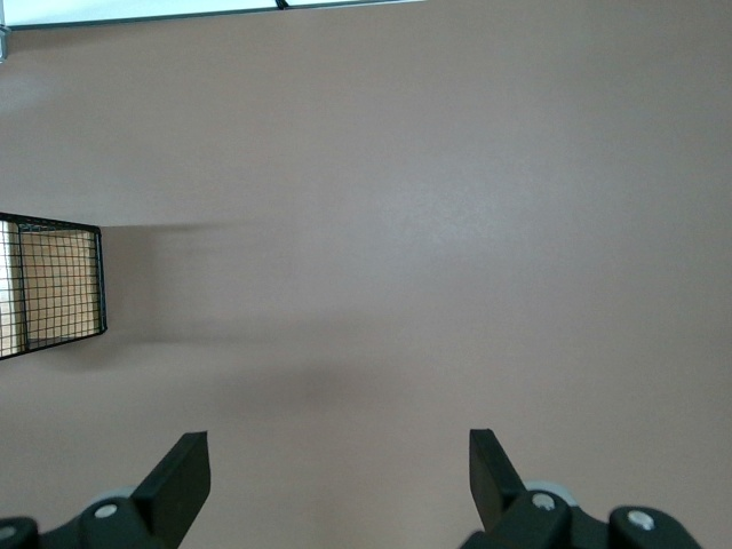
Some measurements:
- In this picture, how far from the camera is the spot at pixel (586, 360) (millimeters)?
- 629 millimeters.
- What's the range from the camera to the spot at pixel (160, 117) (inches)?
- 25.1 inches.
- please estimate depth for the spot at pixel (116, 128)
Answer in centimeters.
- 64.1 centimeters.
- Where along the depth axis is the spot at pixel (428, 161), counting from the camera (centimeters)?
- 62.6 centimeters.
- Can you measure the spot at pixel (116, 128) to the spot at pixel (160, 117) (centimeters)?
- 6.9 centimeters.
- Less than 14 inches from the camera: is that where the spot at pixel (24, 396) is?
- No.
